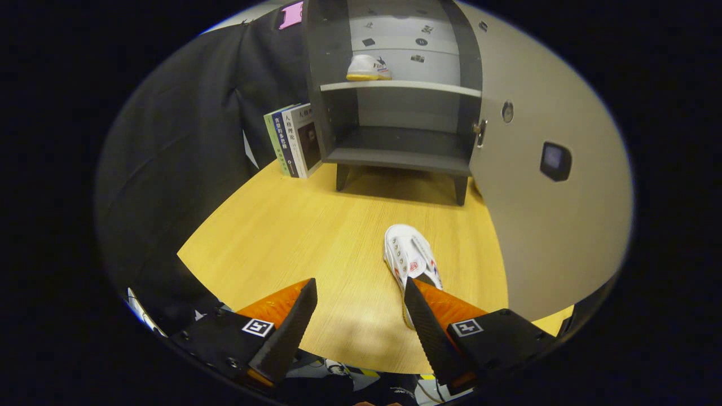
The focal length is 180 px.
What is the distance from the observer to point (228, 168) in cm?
70.6

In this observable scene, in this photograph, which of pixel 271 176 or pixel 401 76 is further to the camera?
pixel 271 176

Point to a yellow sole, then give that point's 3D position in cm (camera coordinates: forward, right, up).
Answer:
(364, 76), at (25.2, -0.2, 27.9)

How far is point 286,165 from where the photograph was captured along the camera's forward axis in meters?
0.578

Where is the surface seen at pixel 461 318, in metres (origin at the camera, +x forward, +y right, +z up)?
(0.077, 0.054, -0.070)

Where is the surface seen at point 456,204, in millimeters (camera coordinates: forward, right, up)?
(436, 232, 18)

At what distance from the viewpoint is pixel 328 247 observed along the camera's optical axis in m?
0.384

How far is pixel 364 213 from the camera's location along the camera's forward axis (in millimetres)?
446

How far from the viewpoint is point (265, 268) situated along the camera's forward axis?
1.144ft

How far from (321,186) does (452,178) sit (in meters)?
0.402

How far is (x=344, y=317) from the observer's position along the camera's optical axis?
0.889 feet

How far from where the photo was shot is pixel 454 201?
17.50 inches

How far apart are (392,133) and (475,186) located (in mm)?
310

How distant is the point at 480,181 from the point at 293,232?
42.6 cm

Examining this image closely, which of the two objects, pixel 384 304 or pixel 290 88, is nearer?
pixel 384 304

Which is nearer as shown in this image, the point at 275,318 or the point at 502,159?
the point at 275,318

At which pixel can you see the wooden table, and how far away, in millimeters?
(293, 237), 411 millimeters

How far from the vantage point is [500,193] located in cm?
21.3

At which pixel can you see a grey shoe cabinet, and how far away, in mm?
(395, 158), 402 mm

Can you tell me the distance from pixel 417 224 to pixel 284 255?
0.310 metres
